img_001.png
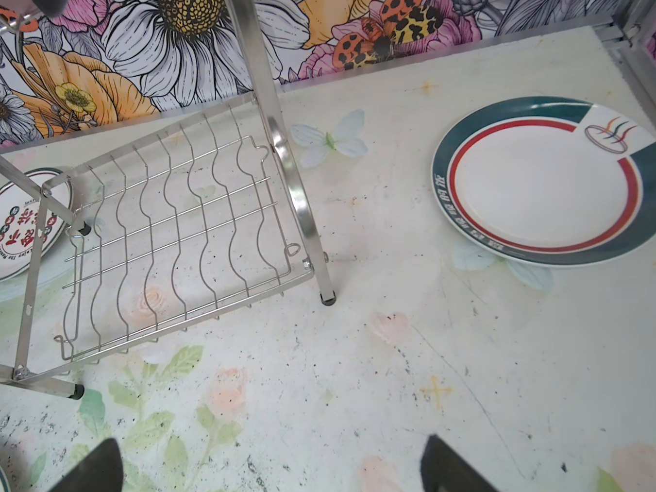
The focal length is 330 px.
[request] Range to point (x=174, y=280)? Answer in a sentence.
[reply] Point (x=174, y=280) has a depth from the camera of 379 millimetres.
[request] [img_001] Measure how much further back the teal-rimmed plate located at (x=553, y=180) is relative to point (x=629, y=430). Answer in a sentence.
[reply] The front-to-back separation from point (x=629, y=430) back to the teal-rimmed plate located at (x=553, y=180) is 104 millimetres.
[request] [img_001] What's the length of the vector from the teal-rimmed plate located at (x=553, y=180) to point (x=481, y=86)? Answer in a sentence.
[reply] The vector from the teal-rimmed plate located at (x=553, y=180) to point (x=481, y=86) has a length of 156 millimetres.
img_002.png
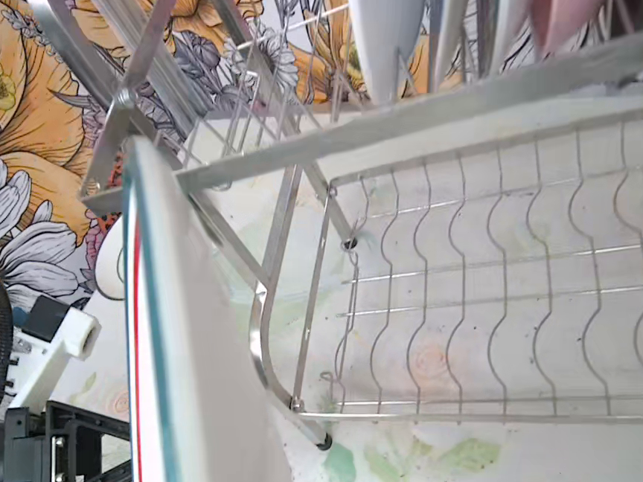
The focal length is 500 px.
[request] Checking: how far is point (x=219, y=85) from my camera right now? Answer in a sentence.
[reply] The distance between the camera and point (x=219, y=85) comes out to 882 millimetres.
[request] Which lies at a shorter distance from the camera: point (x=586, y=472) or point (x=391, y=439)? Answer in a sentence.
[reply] Looking at point (x=586, y=472) and point (x=391, y=439), what sits nearer the lens is point (x=586, y=472).
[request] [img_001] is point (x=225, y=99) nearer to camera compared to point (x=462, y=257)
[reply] no
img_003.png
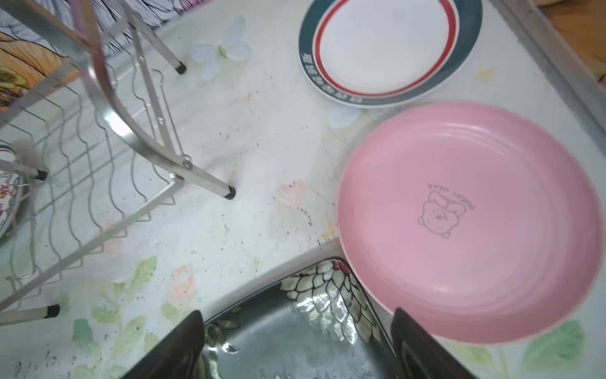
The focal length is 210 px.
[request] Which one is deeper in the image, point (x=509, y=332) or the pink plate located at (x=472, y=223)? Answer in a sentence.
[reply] Between point (x=509, y=332) and the pink plate located at (x=472, y=223), the one that lies farther from the camera is the pink plate located at (x=472, y=223).
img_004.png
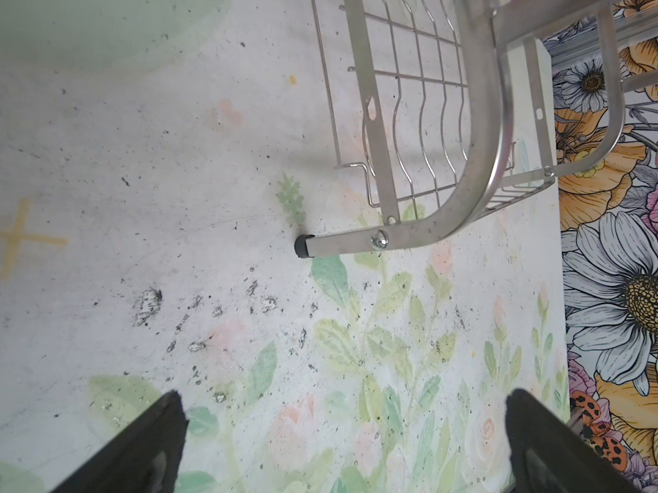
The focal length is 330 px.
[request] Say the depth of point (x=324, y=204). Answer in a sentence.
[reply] Point (x=324, y=204) sits 253 millimetres from the camera.
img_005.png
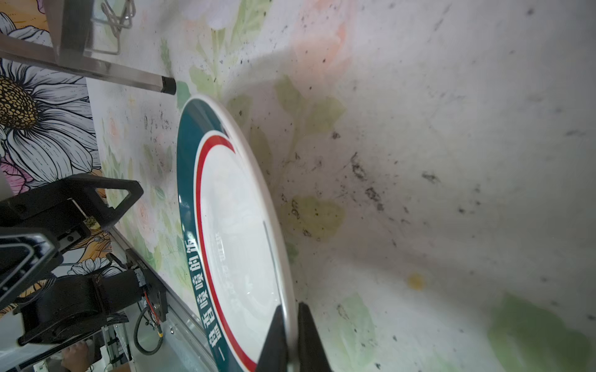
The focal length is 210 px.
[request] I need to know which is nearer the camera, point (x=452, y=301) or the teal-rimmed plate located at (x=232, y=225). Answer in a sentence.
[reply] Weighing point (x=452, y=301) against the teal-rimmed plate located at (x=232, y=225) for camera distance, the nearer is point (x=452, y=301).
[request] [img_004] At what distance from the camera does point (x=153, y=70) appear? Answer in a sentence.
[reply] The camera sees point (x=153, y=70) at a depth of 180 millimetres.
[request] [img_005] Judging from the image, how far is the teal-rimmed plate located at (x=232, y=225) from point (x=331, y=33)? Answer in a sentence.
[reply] The vector from the teal-rimmed plate located at (x=232, y=225) to point (x=331, y=33) has a length of 135 millimetres.
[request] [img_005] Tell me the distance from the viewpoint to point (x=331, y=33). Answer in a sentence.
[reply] Along the camera's viewing axis, point (x=331, y=33) is 110 millimetres out.
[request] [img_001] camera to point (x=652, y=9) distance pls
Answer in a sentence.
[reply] The distance from the camera to point (x=652, y=9) is 500 millimetres.
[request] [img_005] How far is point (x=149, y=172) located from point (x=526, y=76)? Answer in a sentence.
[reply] Measured in 3D, the distance from point (x=149, y=172) to point (x=526, y=76) is 392 millimetres.
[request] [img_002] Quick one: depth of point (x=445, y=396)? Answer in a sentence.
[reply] From where the picture was taken, point (x=445, y=396) is about 435 millimetres away.
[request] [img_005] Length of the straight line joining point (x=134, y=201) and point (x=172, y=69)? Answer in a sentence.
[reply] The distance of point (x=134, y=201) from point (x=172, y=69) is about 143 millimetres.
